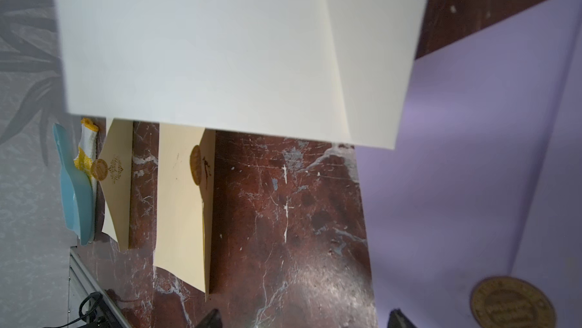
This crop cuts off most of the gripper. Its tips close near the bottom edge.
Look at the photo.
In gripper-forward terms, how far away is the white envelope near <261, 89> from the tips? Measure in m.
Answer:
0.008 m
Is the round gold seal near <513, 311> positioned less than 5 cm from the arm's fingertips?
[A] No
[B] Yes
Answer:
A
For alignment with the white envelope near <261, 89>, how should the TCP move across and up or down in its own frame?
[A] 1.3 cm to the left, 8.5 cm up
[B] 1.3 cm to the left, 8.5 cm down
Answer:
A
